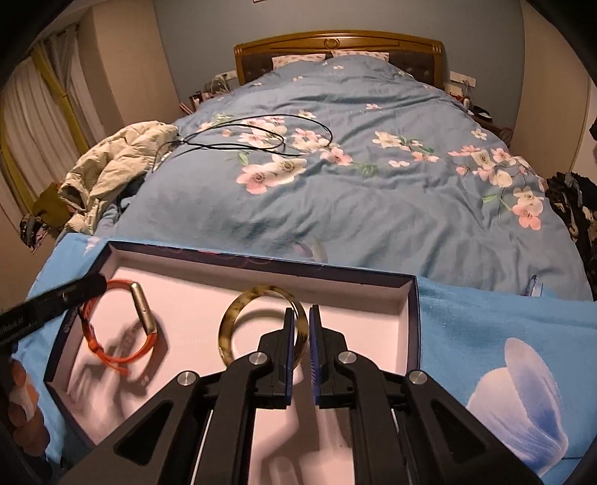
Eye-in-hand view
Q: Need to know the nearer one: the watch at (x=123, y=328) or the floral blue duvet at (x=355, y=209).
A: the watch
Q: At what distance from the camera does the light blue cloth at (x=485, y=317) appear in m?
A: ~0.125 m
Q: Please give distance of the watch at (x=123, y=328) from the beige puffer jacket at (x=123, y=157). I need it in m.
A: ~0.718 m
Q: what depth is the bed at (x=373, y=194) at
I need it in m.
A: ~0.366 m
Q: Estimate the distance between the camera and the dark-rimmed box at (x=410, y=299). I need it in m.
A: ~0.125 m
